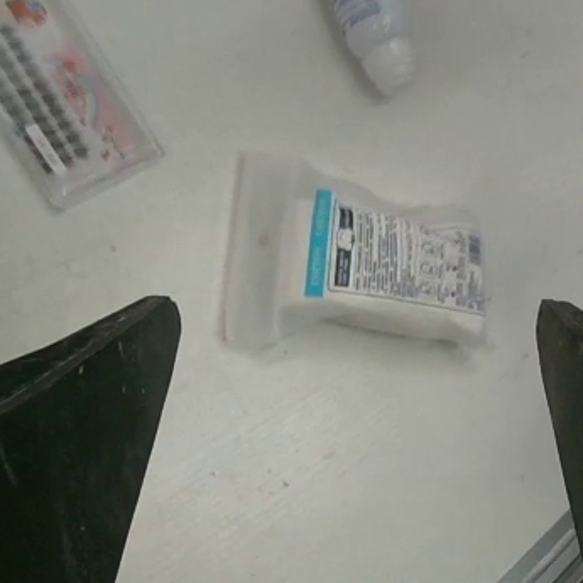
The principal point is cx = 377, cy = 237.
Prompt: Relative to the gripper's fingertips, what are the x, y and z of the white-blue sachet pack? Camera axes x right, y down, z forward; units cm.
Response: (-0.1, 0.1, 22.1)

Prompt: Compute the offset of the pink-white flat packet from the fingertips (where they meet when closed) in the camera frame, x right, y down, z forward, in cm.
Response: (-17.1, -9.7, 20.0)

